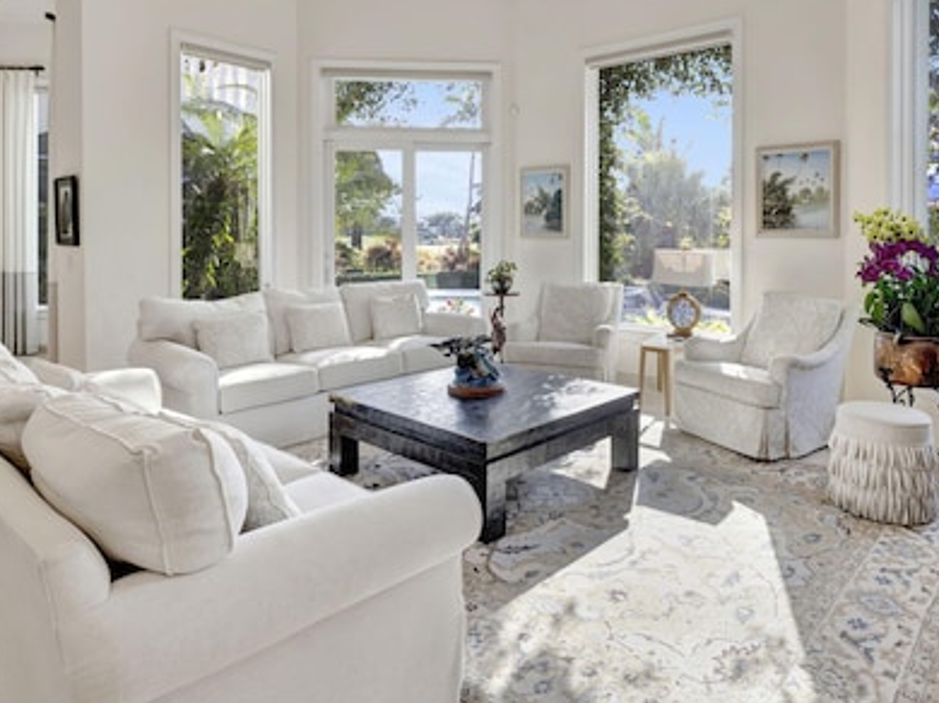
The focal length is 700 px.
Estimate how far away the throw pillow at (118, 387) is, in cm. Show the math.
Endpoints: (78, 379), (165, 407)
Real span ~ 40.5 cm
Span in pixels = sqrt((165 - 78)**2 + (407 - 379)**2) = 91 px
Distance = focal length * real span / span in pixels = 700 * 40.5 / 91 = 311.5 cm
